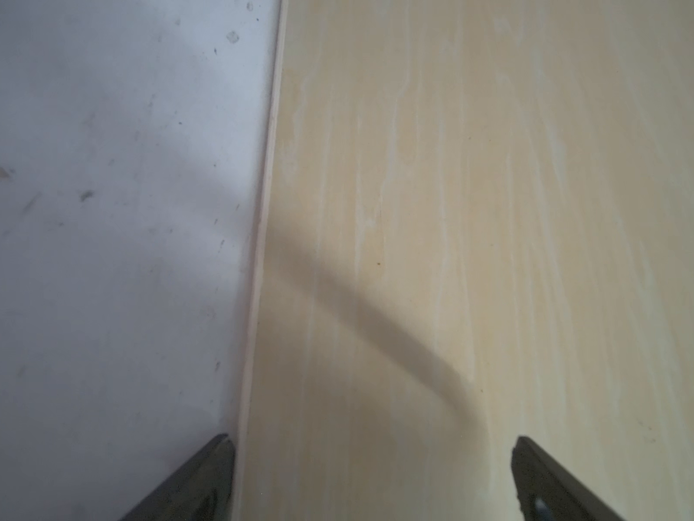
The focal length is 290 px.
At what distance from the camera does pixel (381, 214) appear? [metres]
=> approximately 0.133 m
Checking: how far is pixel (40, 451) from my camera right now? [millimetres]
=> approximately 72 mm
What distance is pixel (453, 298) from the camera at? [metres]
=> approximately 0.130 m
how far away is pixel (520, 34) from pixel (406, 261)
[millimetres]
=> approximately 155 mm
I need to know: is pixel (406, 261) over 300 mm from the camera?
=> no
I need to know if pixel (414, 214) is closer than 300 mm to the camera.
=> yes
